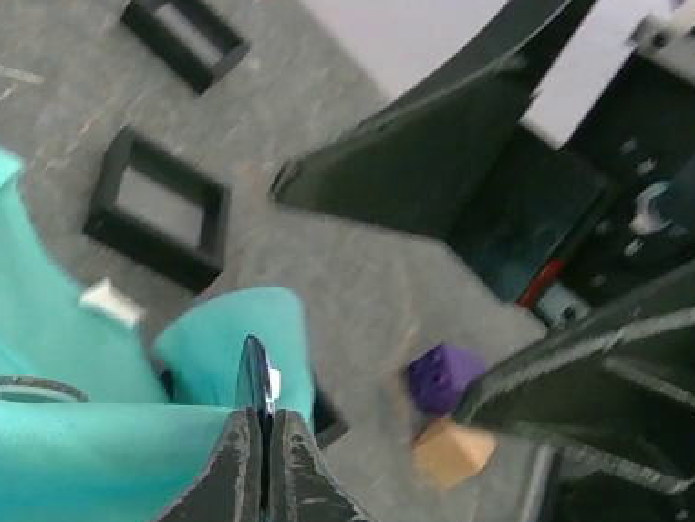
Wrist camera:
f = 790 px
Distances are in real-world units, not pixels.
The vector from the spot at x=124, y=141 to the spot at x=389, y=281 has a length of 0.211 m.
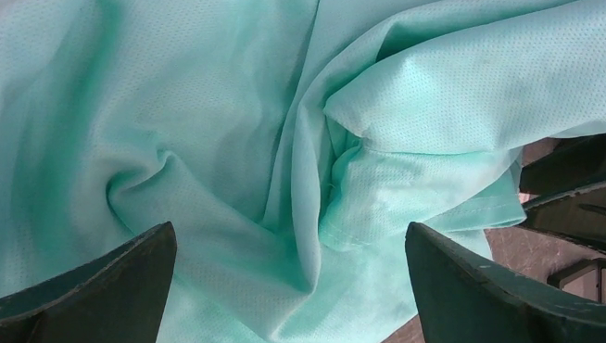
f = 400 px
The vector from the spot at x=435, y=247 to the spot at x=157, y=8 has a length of 0.135 m.
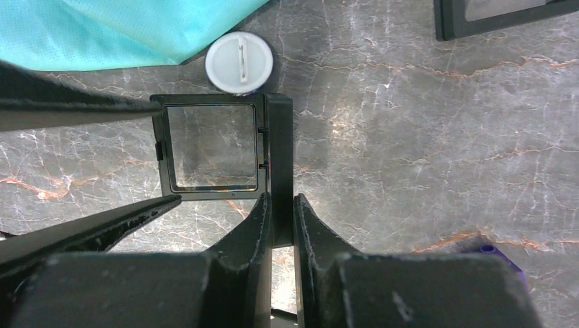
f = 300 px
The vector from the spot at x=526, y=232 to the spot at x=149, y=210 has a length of 0.251 m.
